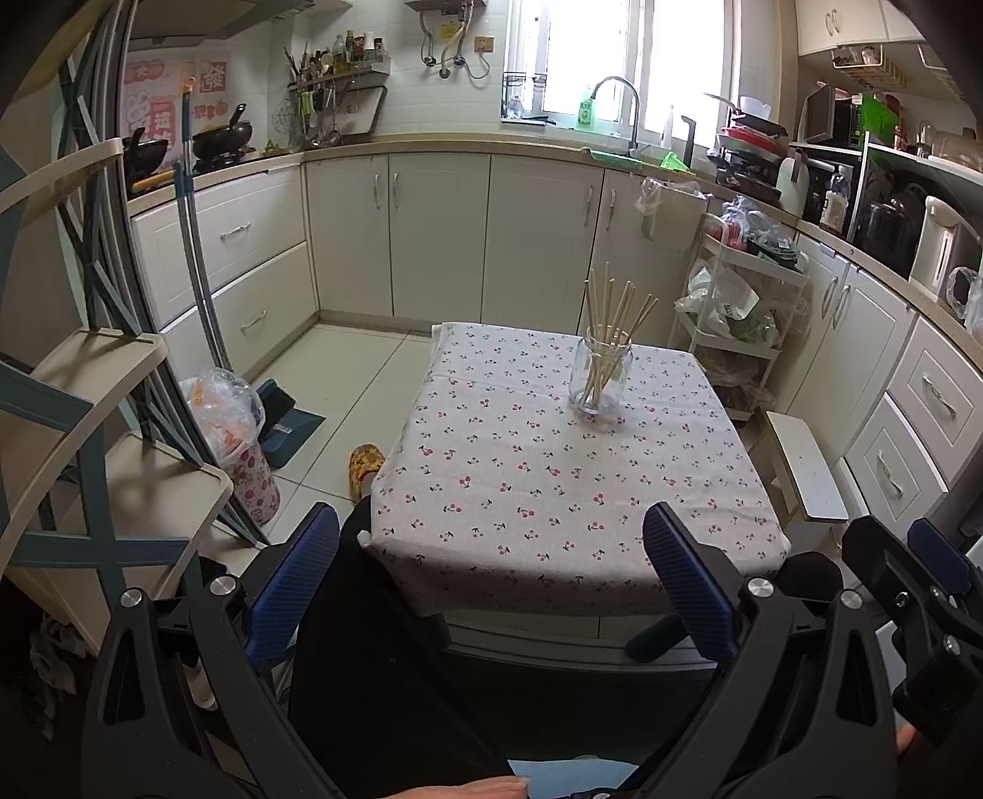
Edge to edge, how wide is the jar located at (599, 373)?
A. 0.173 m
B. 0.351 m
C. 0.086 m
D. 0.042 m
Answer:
C
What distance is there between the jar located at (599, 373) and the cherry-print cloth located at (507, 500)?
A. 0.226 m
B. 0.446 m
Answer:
A
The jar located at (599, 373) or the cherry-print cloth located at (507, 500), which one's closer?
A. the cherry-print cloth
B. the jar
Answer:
A
